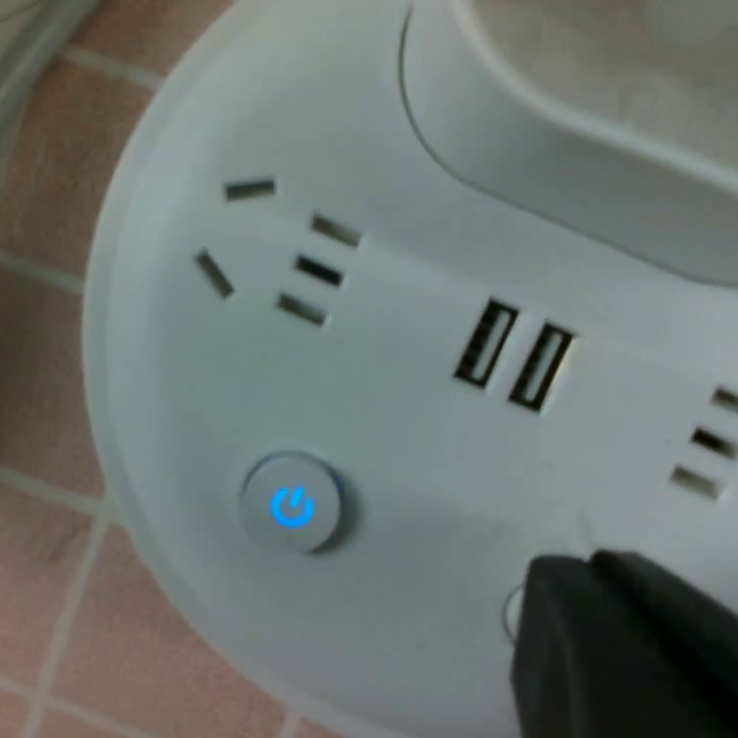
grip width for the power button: 15 millimetres
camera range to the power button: 142 millimetres
